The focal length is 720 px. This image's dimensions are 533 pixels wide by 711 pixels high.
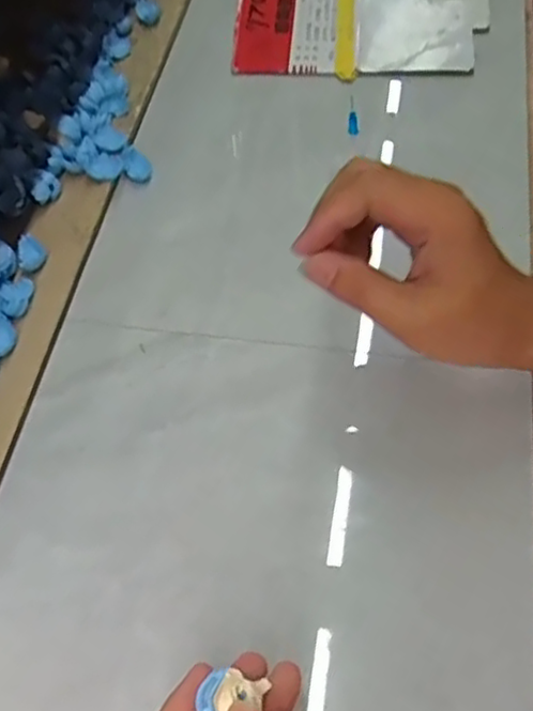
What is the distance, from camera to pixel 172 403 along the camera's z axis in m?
0.457

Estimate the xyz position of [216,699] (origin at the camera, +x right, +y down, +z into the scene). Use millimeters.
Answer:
(-21, 146, 313)

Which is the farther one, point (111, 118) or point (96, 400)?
point (111, 118)

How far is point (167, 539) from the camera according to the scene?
41.2 cm

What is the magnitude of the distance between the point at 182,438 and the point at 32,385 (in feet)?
0.338

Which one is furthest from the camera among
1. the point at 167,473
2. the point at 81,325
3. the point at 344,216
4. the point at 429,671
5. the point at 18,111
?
the point at 18,111

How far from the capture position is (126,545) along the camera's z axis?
1.352 feet

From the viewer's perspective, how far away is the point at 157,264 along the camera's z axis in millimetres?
513

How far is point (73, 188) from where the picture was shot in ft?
1.753

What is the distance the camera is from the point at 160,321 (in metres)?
0.490

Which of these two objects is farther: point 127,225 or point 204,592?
point 127,225

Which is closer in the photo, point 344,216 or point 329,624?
point 344,216

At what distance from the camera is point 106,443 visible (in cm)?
44.3

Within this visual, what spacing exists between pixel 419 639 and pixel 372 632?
25mm

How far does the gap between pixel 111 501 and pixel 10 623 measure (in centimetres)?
8.0

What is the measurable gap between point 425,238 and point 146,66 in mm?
364

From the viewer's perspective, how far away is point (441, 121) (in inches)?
22.39

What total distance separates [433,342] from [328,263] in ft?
0.216

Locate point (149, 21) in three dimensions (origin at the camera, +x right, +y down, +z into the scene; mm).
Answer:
(-102, -291, 625)

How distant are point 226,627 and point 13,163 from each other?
14.15 inches

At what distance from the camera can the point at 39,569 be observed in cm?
40.9

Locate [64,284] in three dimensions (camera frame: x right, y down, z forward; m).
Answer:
(-0.136, -0.048, 0.494)

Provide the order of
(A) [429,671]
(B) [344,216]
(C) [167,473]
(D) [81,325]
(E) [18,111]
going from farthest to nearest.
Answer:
(E) [18,111] → (D) [81,325] → (C) [167,473] → (A) [429,671] → (B) [344,216]
